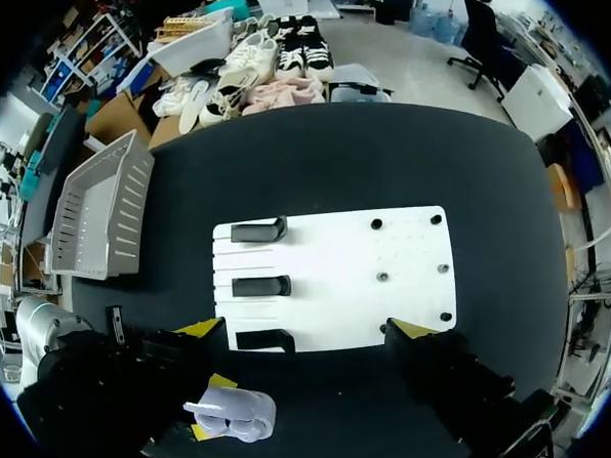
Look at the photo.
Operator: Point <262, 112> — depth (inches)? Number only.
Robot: 12.3
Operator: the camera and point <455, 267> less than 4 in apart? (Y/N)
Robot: N.
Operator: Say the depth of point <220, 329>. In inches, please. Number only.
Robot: 3.7
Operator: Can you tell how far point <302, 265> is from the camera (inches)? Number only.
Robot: 9.5
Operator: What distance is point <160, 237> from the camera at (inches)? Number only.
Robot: 11.0
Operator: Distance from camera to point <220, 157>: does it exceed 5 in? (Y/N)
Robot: Y.
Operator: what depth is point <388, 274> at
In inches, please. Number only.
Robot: 9.0
